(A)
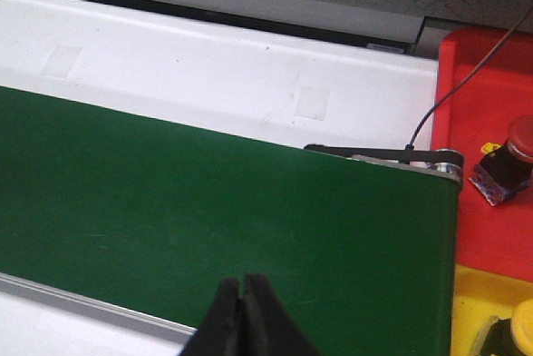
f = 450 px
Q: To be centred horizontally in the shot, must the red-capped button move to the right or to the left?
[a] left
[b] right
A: a
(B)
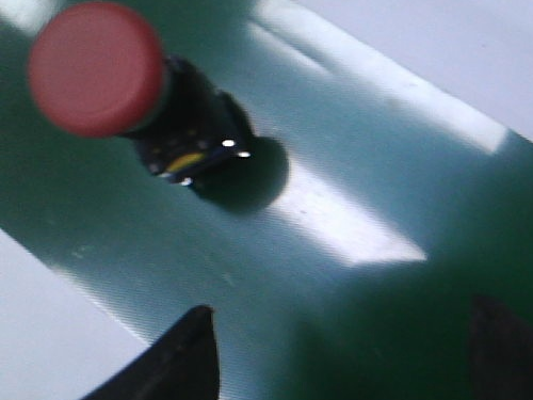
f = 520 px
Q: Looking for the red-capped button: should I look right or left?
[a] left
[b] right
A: a
